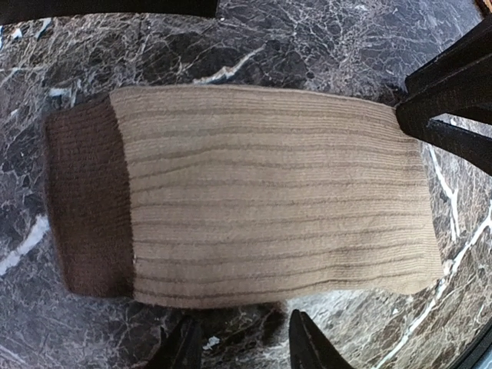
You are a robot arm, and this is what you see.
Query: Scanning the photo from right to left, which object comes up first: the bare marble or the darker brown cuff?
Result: the bare marble
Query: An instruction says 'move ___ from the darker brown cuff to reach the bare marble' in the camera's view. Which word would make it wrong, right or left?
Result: left
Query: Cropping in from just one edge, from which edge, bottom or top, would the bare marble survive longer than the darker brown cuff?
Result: bottom
